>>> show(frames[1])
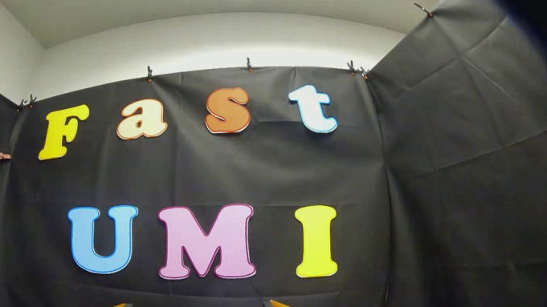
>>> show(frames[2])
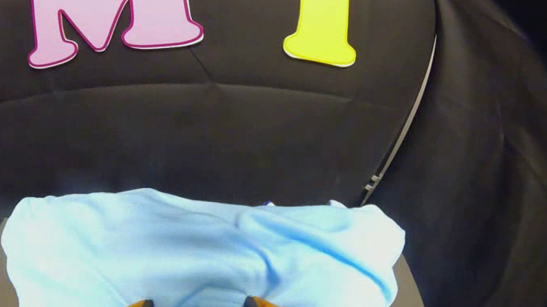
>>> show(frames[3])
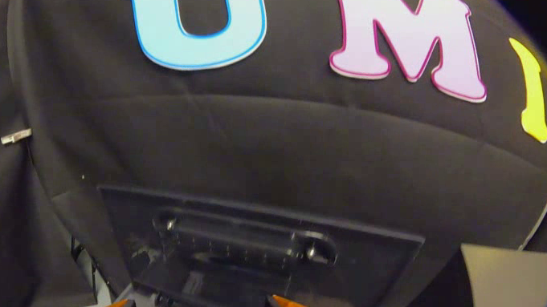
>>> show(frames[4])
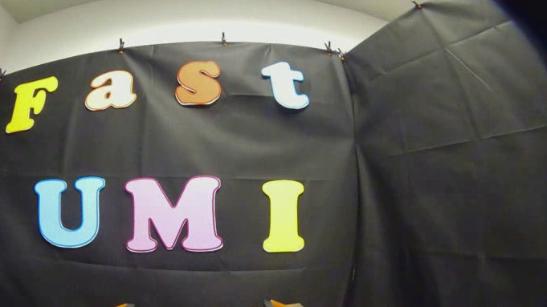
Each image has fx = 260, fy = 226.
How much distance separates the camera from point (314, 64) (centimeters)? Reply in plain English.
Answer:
Looks like 133.6 cm.
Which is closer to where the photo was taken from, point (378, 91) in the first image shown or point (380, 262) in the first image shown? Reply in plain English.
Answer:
Point (380, 262) in the first image shown is nearer.
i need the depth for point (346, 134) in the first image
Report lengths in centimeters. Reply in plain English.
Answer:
It's roughly 119.7 cm from the lens.
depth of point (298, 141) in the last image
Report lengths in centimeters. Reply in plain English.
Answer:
111.0 cm or so.
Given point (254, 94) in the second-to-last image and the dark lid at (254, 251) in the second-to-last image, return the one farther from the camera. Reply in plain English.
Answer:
The farther one is point (254, 94) in the second-to-last image.
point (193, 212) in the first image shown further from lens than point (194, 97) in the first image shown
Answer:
No
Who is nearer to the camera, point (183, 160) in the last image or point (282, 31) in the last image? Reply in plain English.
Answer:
The closer one is point (183, 160) in the last image.
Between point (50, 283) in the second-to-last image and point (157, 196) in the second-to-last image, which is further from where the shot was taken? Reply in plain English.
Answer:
Point (50, 283) in the second-to-last image lies farther out.
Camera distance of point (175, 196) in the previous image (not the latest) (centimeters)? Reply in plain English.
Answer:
Approximately 23.5 cm.
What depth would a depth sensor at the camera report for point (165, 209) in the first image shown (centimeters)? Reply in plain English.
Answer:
It's roughly 91.2 cm from the lens.
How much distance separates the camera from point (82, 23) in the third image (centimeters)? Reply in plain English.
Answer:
Roughly 48.7 cm from the viewpoint.
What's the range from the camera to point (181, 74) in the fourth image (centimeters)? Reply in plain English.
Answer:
It's 110.7 cm away.
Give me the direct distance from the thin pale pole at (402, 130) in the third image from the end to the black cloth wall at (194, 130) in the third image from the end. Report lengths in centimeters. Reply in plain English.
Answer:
Estimated: 53.4 cm.
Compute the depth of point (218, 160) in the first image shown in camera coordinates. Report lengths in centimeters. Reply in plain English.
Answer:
I'd say 104.5 cm.
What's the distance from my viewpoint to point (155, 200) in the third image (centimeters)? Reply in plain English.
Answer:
The depth is 24.2 cm.
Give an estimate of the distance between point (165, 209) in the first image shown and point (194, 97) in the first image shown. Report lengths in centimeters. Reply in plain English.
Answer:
Close to 62.5 cm.
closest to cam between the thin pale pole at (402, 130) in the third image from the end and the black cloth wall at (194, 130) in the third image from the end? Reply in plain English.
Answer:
The nearer one is the black cloth wall.
